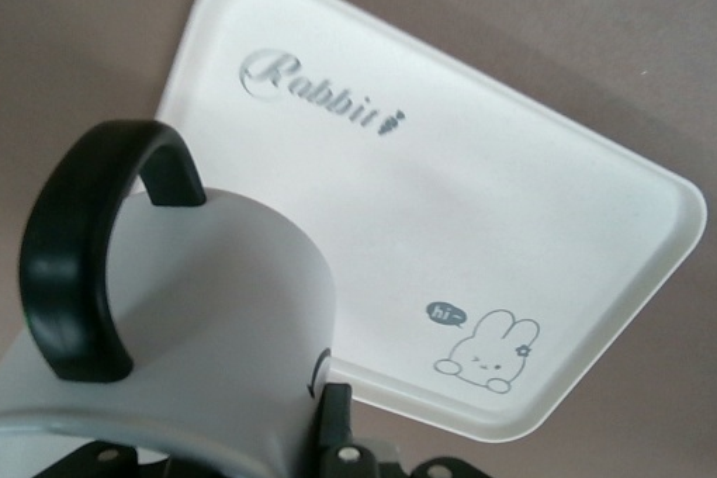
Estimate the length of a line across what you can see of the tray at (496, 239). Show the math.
Real size ≈ 31.0 cm
Opposite edges: (161, 100), (615, 337)
Size in pixels = √((615 − 161)² + (337 − 100)²) = 512 px
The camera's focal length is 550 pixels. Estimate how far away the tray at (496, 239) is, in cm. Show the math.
Depth = focal length × real size / size in pixels = 550 × 31.0 / 512 = 33.3 cm
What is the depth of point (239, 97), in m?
0.28
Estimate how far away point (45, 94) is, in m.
0.28
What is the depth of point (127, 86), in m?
0.28
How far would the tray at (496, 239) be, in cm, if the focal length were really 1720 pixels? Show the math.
Depth = focal length × real size / size in pixels = 1720 × 31.0 / 512 = 104.1 cm
